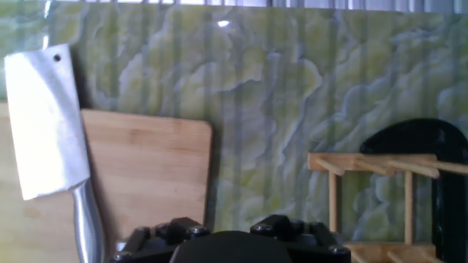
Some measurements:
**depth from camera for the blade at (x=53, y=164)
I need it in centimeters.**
That's 40.2 cm.

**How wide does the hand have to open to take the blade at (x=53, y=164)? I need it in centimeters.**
Close to 8.5 cm.

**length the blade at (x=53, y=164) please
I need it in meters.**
My estimate is 0.177 m.

